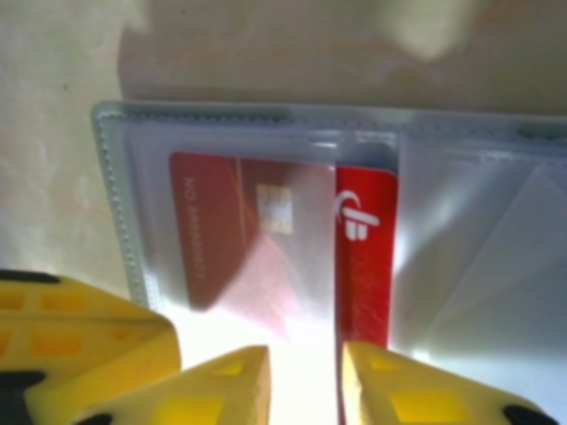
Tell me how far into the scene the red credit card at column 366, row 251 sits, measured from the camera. about 8.9 cm
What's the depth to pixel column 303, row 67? about 8.8 cm
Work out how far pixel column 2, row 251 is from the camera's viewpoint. about 18.6 cm
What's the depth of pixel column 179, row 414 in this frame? about 7.4 cm
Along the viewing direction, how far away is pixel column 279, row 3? about 8.5 cm
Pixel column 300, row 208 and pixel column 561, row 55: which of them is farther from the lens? pixel column 300, row 208
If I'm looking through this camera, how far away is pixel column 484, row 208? about 7.6 cm
